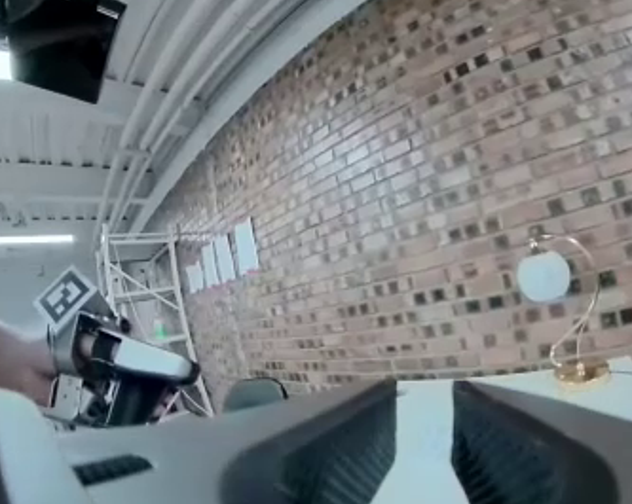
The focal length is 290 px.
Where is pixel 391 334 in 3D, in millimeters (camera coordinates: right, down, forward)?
(276, 320, 1053)

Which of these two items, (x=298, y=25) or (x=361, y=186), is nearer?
(x=361, y=186)

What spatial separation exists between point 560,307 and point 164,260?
10.839 feet

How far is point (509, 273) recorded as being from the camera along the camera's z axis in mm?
712

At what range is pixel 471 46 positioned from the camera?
73.5 centimetres

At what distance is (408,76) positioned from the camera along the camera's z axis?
36.42 inches

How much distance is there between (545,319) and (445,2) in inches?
47.68

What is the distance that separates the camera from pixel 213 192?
2.079m

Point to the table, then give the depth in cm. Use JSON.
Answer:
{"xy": [422, 486], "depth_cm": 43.6}

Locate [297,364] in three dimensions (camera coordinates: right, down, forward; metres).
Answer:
(-0.118, 0.588, 1.514)

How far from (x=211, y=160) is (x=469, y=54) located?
1.850 meters

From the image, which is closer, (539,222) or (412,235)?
(539,222)

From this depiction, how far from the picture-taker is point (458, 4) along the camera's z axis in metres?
0.753

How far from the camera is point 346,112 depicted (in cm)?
115.6

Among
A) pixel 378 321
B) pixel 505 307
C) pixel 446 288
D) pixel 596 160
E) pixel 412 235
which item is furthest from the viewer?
pixel 378 321

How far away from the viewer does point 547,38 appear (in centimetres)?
54.5

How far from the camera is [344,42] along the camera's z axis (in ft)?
3.806

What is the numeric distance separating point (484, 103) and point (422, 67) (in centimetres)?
30.2
